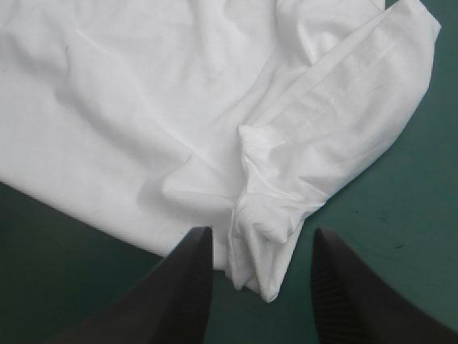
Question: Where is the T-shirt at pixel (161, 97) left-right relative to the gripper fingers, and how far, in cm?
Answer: It's 8.7 cm to the left.

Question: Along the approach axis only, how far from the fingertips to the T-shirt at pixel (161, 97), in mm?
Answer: Roughly 246 mm ahead of the tips.

